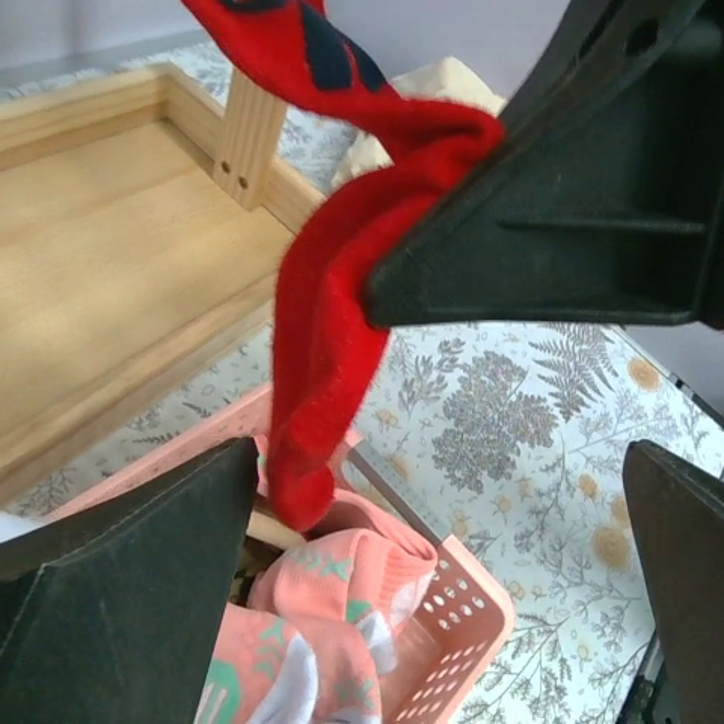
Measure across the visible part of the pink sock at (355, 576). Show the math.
True span ≈ 7.9 cm
Edge pixels: (298, 547), (415, 607)
Apparent span = √((415 - 298)² + (607 - 547)²) = 131 px
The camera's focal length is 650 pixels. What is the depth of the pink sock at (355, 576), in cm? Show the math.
Distance from the camera = focal length × true span / apparent span = 650 × 7.9 / 131 = 39.2 cm
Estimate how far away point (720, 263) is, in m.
0.155
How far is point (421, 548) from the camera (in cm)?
38.6
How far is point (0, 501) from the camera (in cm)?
36.8
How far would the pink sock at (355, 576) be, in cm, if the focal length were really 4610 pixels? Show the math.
Distance from the camera = focal length × true span / apparent span = 4610 × 7.9 / 131 = 278.0 cm
